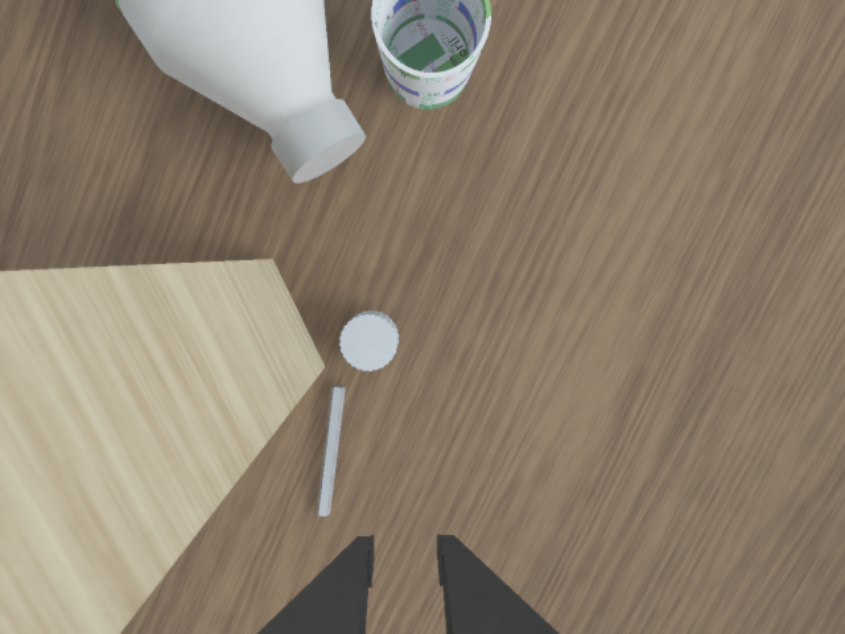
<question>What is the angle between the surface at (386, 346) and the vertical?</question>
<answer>~90°</answer>
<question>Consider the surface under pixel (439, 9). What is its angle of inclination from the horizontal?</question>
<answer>~87°</answer>
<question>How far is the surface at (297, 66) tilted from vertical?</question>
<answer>~51°</answer>
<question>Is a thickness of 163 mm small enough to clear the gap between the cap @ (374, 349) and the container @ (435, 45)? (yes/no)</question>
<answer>no</answer>
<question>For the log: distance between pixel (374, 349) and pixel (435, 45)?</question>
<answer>~122 mm</answer>
